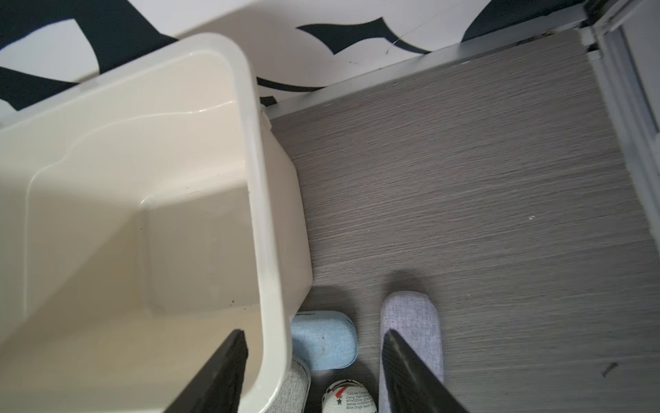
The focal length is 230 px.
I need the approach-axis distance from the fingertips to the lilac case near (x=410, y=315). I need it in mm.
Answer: 109 millimeters
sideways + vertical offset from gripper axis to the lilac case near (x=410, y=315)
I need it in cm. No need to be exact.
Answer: right 9 centimeters, down 12 centimeters
